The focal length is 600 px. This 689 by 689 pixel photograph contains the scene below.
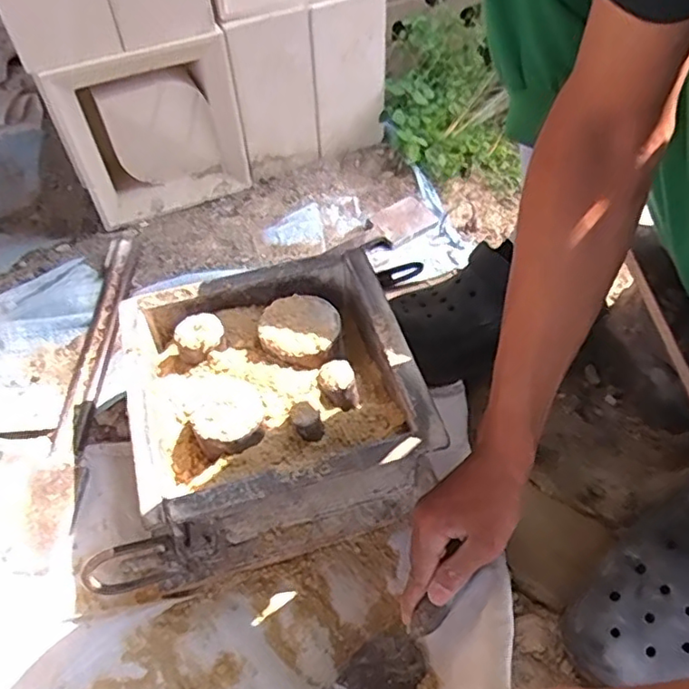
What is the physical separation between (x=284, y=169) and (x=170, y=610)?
58.8 centimetres

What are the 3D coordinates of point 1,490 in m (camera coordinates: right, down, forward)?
(-0.321, 0.138, 0.560)

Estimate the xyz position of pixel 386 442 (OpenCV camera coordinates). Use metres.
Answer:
(0.033, 0.077, 0.459)

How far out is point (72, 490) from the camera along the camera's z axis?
0.564 metres

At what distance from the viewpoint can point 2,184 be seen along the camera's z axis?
0.866 m

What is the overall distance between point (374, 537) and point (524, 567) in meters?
0.134

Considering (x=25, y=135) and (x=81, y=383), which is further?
(x=25, y=135)

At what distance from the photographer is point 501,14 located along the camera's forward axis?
1.675 feet

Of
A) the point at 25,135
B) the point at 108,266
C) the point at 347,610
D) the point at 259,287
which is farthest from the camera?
the point at 25,135

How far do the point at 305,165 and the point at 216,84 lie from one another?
0.167 metres

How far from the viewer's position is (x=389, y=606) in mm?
495

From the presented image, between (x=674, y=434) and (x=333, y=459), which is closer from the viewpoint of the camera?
(x=333, y=459)

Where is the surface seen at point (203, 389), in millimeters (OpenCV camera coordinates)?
(-123, 40, 526)

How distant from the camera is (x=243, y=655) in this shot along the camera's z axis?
0.471 meters

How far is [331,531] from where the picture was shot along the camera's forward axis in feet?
1.709

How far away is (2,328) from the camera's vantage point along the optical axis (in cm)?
66.9

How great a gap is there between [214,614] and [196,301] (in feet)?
0.927

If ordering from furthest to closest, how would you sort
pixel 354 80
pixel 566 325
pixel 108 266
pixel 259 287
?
pixel 354 80, pixel 108 266, pixel 259 287, pixel 566 325

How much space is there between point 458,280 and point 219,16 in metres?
0.395

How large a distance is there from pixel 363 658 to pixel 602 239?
35.0 cm

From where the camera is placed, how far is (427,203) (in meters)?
0.821

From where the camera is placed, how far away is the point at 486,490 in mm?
433

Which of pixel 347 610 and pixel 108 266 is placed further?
pixel 108 266
